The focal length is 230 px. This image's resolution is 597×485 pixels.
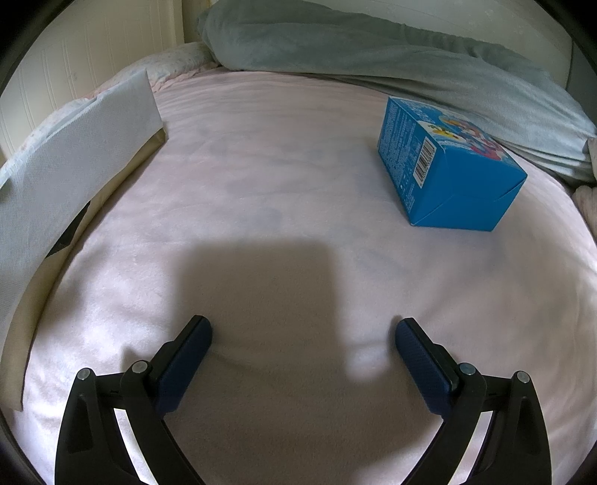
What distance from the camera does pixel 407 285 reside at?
0.12 meters

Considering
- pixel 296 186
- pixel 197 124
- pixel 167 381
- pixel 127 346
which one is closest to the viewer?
pixel 167 381

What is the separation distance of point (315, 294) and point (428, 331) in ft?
0.20

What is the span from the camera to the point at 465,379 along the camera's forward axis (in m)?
0.06

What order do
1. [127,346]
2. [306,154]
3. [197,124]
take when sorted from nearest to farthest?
[127,346], [306,154], [197,124]

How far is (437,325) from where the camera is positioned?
102 mm

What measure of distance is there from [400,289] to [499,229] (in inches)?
5.00

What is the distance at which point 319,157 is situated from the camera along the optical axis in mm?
182

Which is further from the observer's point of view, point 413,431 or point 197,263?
point 197,263

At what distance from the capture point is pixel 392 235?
0.14 metres

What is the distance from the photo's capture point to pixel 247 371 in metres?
0.09

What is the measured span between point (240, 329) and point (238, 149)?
16.1cm

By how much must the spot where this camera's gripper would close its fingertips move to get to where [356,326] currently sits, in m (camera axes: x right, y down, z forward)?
(0.024, -0.002, -0.026)

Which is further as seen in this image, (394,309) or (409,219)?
(409,219)

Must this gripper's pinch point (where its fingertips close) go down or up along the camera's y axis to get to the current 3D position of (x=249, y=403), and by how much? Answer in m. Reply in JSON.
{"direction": "down", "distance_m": 0.028}

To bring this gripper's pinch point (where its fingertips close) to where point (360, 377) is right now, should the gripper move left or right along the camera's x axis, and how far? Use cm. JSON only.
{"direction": "right", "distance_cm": 2.4}

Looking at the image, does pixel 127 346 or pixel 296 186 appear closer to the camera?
pixel 127 346

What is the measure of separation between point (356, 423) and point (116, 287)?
153 mm

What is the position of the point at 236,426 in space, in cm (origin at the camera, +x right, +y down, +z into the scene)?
(-2.9, 7.4, 7.5)

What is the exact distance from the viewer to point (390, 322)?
0.342ft

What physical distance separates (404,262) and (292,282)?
0.214ft

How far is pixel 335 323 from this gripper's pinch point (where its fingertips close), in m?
0.03

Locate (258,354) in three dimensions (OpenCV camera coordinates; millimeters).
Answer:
(-20, 45, 95)

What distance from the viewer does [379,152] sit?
189 mm

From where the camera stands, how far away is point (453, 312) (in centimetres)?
10.5

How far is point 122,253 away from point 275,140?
0.16 metres

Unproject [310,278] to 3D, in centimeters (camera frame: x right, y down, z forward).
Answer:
(0.3, 1.2, 11.8)
